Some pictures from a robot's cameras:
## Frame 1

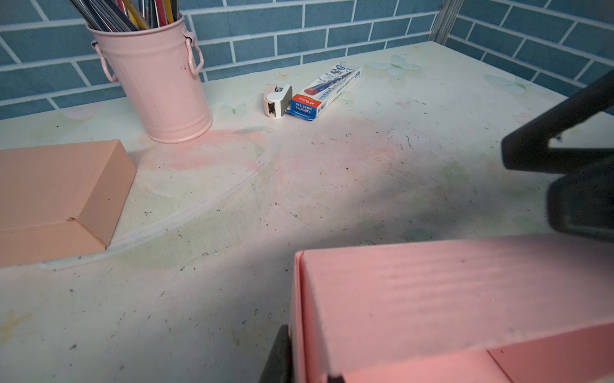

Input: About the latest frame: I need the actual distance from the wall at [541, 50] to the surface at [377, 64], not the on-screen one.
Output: 14 in
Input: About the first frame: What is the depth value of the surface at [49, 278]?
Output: 7 in
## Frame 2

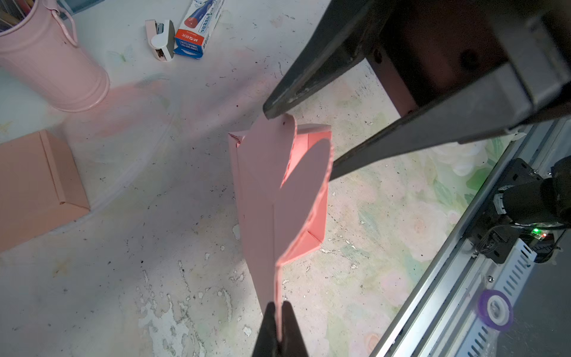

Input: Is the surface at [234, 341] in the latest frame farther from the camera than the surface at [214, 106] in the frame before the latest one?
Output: no
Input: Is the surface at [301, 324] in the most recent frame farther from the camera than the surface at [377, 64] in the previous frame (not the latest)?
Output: no
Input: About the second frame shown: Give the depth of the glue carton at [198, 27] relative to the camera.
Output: 14 in
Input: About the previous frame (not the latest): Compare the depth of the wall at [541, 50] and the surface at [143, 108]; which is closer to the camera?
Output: the surface at [143, 108]
